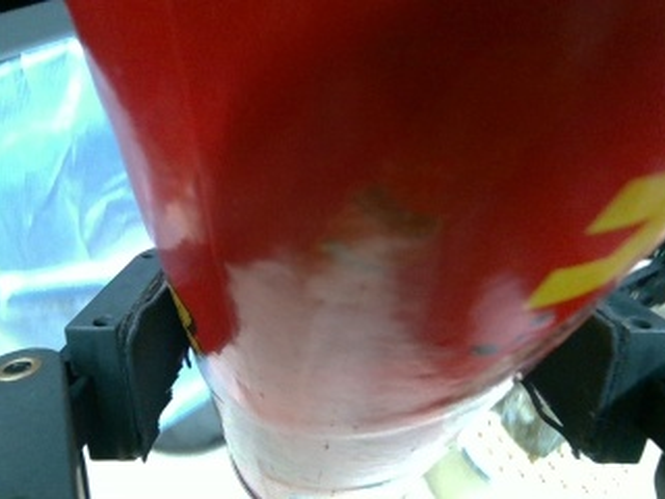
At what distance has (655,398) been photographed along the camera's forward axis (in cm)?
7.4

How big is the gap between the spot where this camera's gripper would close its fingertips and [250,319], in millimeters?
56

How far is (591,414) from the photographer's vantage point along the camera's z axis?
0.259 ft

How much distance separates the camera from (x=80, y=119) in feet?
1.053

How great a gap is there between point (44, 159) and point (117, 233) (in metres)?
0.092

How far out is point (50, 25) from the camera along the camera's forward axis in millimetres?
1483

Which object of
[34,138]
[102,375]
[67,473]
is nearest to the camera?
[67,473]

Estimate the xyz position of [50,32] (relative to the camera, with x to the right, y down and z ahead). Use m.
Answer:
(-0.976, -0.753, 1.494)

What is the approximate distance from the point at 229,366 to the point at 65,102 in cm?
32.0

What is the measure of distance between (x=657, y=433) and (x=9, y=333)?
233 millimetres

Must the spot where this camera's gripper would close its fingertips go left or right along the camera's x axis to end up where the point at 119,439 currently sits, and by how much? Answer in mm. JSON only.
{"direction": "left", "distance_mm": 38}

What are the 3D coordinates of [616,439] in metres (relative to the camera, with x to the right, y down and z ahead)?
(0.048, 0.032, 0.079)

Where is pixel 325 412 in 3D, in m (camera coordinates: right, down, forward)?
(-0.001, 0.027, 0.074)

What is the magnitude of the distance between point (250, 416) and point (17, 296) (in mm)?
154

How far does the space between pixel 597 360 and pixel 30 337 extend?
0.724ft

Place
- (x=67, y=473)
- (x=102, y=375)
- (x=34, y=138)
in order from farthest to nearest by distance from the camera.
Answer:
1. (x=34, y=138)
2. (x=102, y=375)
3. (x=67, y=473)

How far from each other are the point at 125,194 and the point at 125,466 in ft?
0.769

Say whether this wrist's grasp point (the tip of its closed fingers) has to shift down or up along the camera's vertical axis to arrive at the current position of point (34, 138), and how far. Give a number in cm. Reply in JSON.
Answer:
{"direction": "up", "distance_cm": 8.7}

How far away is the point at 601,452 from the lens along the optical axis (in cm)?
8.0

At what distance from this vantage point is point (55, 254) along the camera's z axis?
34.4cm

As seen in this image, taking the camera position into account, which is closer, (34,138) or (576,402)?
(576,402)

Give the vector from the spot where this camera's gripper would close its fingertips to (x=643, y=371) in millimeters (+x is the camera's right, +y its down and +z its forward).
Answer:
(47, 12, -39)

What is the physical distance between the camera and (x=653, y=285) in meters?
0.417

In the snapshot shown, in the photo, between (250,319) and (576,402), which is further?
(576,402)

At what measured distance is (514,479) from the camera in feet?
1.109

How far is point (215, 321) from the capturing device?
65 mm
